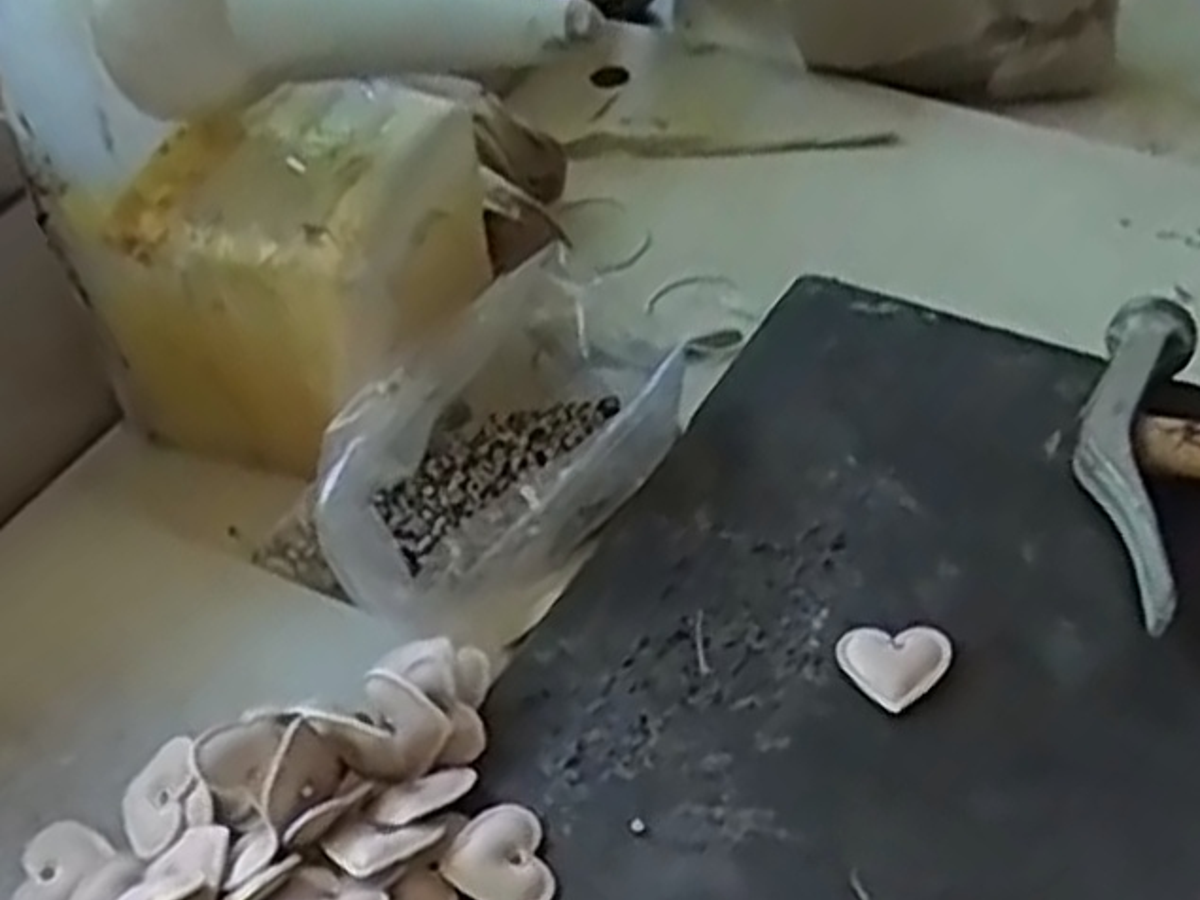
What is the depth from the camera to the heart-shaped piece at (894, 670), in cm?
44.0
